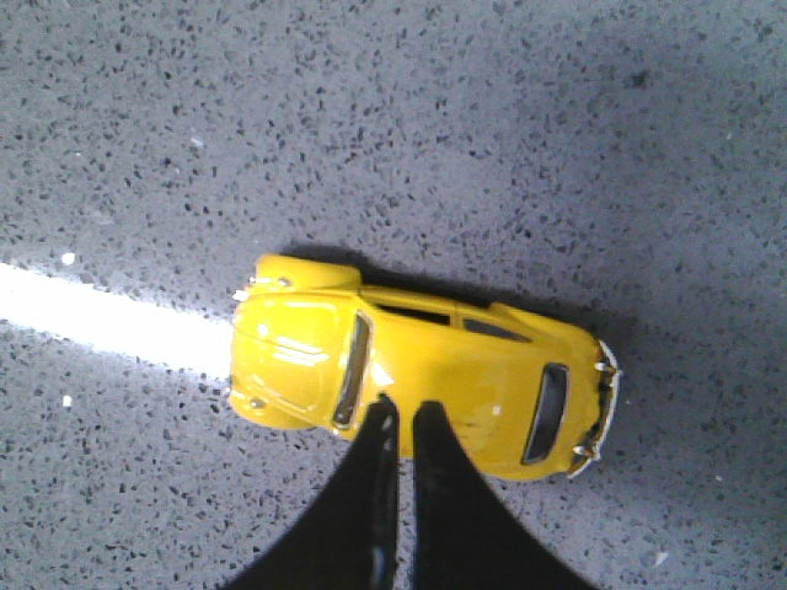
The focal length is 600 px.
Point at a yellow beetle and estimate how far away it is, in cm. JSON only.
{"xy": [523, 381], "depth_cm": 14.7}
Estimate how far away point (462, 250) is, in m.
0.181
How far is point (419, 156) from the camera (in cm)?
18.0
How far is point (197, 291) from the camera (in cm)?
18.3
